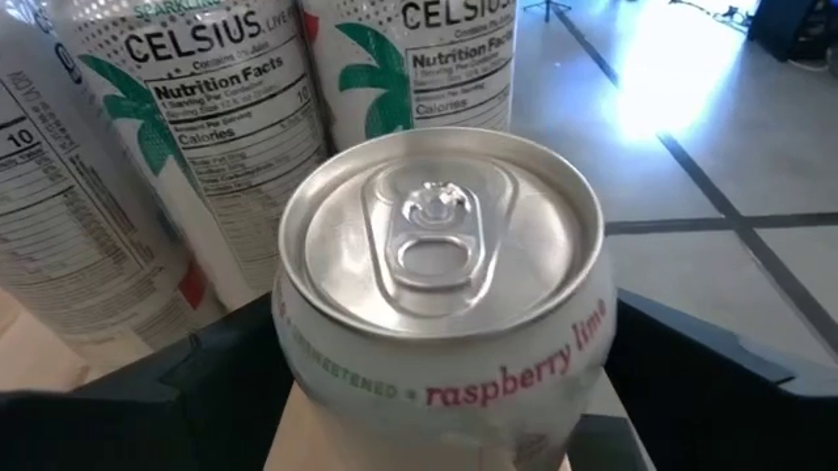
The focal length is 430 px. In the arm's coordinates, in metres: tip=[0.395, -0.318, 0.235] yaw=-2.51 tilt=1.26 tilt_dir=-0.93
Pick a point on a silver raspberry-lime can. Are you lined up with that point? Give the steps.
Silver raspberry-lime can: at (439, 249)
Spot straight below the gripper: (457, 307)
Error right in the image ≈ -0.006 m
Error up in the image ≈ -0.018 m, ignoring height (the point only appears above the landing spot because of the viewpoint)
Image right, in the arm's axes = (cos(yaw), sin(yaw)) = (cos(-2.51), sin(-2.51)) = (-0.807, -0.590)
Image up, in the arm's axes = (-sin(yaw), cos(yaw)) = (0.590, -0.807)
Move = error right * image right + error up * image up = -0.006 * (-0.807, -0.590) + (-0.018) * (0.590, -0.807) = (-0.006, 0.018) m
New position = tip + move = (0.395, -0.318) + (-0.006, 0.018) = (0.389, -0.300) m
Length of the move = sqrt((-0.006)^2 + 0.018^2) = 0.019 m
Lined up (within 0.02 m)? 0.019 < 0.02, so yes
